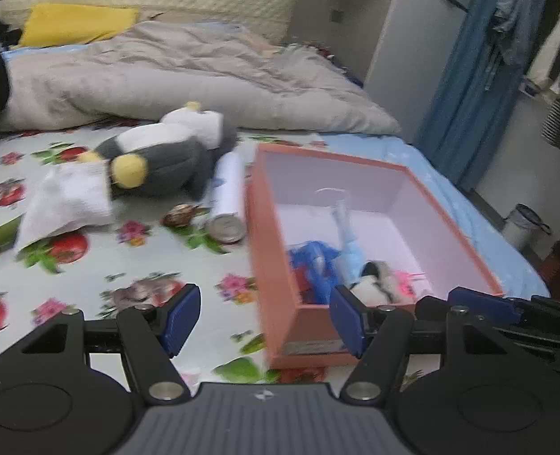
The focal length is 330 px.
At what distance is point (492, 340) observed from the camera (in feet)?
0.247

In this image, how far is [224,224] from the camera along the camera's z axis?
499 millimetres

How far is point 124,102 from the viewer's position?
665 millimetres

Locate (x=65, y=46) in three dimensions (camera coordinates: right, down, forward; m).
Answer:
(-1.022, -0.863, 1.180)

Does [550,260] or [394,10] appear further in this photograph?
[394,10]

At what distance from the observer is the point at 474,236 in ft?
2.394

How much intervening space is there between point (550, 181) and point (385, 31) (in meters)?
1.476

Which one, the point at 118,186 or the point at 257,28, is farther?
the point at 257,28

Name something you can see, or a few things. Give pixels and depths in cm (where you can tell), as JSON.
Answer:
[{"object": "light-blue face mask", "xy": [349, 242]}, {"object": "grey-and-white penguin plush", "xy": [164, 157], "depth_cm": 46.7}, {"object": "small panda plush", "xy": [374, 286], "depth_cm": 37.9}, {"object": "blue plastic bag", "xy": [311, 264], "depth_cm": 43.9}, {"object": "white cloth", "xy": [66, 202], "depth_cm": 41.3}, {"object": "white can", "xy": [227, 197], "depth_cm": 51.9}]

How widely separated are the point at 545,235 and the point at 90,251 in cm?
244.9

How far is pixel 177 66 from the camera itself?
0.922 meters

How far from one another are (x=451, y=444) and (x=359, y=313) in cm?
6.7

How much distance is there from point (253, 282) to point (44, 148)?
530 millimetres

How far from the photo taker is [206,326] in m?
0.392

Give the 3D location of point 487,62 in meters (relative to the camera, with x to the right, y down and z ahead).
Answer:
(1.402, -1.076, 1.707)

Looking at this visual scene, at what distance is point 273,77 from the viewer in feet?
3.379

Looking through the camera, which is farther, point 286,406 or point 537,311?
point 537,311

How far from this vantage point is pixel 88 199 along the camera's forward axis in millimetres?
435
